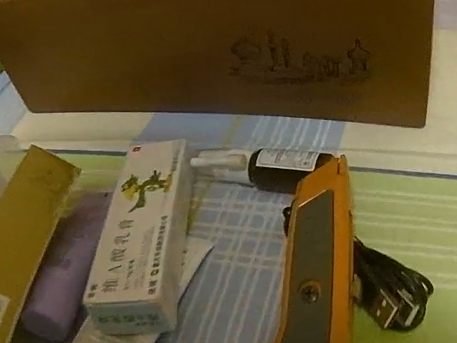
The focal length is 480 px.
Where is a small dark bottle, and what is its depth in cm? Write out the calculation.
Location: (270, 170)
Opposite edges: (260, 189), (263, 149)
Apparent size = √((263 − 260)² + (189 − 149)²) = 40 px
Real size ≈ 2.3 cm
Distance from the camera = focal length × real size ÷ apparent size = 480 × 2.3 ÷ 40 = 27.6 cm
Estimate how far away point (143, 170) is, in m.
0.27
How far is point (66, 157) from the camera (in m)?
0.33
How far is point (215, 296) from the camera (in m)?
0.25
